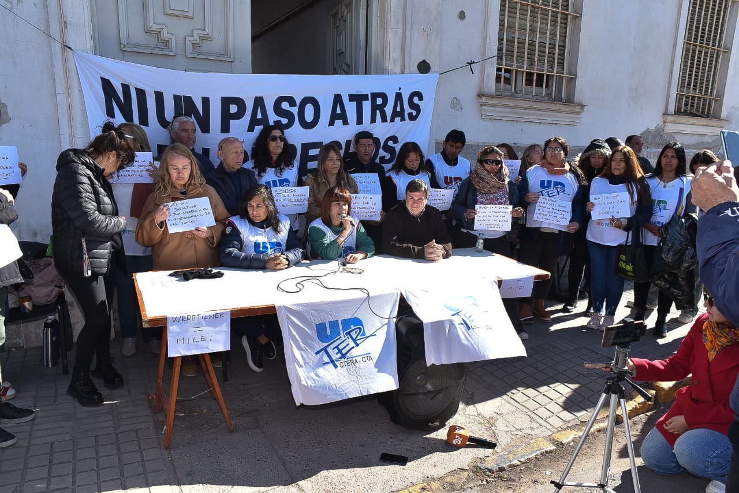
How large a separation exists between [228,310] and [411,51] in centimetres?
465

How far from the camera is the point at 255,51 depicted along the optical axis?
1070cm

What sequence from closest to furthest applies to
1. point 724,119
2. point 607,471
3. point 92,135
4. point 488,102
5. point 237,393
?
point 607,471 < point 237,393 < point 92,135 < point 488,102 < point 724,119

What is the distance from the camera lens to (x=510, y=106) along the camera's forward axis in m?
7.51

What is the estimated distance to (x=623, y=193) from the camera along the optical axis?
493 cm

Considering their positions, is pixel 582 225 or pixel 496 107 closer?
pixel 582 225

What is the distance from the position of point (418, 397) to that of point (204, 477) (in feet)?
4.55

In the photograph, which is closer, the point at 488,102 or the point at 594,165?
the point at 594,165

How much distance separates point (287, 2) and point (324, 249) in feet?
22.4

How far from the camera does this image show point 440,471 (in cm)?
317

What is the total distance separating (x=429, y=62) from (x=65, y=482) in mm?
5743

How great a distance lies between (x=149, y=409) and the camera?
3686mm

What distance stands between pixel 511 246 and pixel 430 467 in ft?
10.2

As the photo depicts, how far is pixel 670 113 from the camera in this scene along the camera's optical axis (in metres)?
9.38

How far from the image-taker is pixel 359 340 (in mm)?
3258

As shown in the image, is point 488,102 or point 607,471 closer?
point 607,471

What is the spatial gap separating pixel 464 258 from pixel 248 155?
2.47 meters

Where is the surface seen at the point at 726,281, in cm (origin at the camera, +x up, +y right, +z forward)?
(-13, 128, 188)

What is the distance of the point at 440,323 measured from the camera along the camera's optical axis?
3.33 meters

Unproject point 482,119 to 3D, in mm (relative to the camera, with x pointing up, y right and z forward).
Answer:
(1774, 1592, 7363)

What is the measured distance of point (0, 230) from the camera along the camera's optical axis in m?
3.19

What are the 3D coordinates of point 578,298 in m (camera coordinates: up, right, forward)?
(-0.65, 2.62, 6.58)

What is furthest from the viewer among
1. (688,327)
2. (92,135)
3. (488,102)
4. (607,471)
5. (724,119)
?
(724,119)
